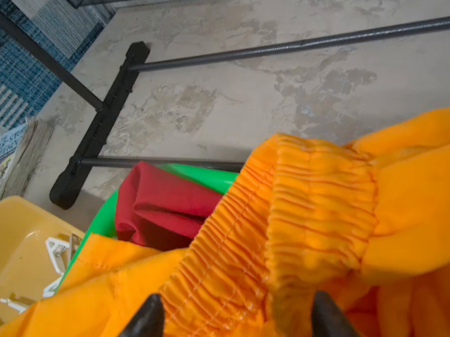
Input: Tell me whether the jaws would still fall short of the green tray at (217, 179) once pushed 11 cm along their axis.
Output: Yep
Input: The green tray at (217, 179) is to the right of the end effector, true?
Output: Nope
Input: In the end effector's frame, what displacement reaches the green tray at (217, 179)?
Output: 1.8 cm to the left; 4.0 cm down; 13.9 cm forward
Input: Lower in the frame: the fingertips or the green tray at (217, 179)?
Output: The fingertips
